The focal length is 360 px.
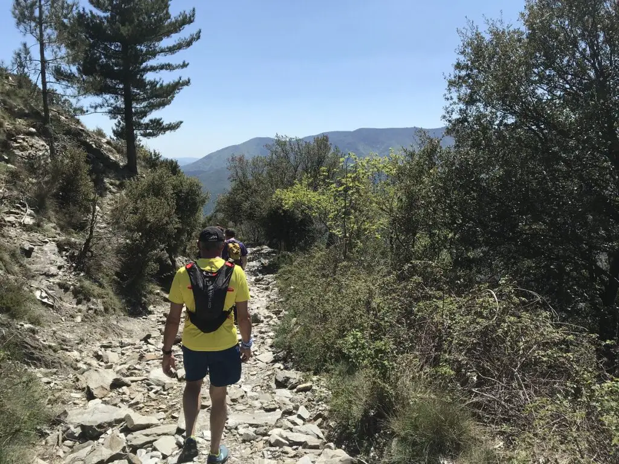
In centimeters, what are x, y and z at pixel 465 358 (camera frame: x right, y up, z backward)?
(185, -150, -423)

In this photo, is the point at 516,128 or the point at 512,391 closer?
the point at 512,391

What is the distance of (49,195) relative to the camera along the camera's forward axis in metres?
10.2

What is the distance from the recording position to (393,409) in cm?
402

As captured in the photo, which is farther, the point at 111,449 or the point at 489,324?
the point at 489,324

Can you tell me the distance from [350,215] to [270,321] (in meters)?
4.62

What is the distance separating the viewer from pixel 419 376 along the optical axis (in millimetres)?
4297

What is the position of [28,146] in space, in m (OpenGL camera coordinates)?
(-10.18, 3.09, -12.93)

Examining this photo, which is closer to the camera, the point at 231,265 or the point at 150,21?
the point at 231,265

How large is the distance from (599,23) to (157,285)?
13.2 metres

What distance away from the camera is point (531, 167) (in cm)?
831

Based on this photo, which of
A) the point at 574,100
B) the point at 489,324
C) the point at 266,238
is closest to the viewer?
the point at 489,324

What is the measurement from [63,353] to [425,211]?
8.36 m

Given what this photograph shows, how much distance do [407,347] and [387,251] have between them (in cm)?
592

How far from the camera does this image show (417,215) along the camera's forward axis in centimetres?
951

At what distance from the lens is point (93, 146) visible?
1862 cm

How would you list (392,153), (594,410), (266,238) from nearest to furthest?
(594,410) < (392,153) < (266,238)

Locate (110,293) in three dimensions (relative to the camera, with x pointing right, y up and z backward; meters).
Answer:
(-4.89, -1.51, -8.77)

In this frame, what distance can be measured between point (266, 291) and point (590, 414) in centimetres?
1117

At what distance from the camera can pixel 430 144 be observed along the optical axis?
1021cm

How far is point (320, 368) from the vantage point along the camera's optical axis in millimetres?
6035

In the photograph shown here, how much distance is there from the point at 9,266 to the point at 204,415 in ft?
17.7

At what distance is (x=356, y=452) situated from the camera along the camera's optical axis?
12.8ft
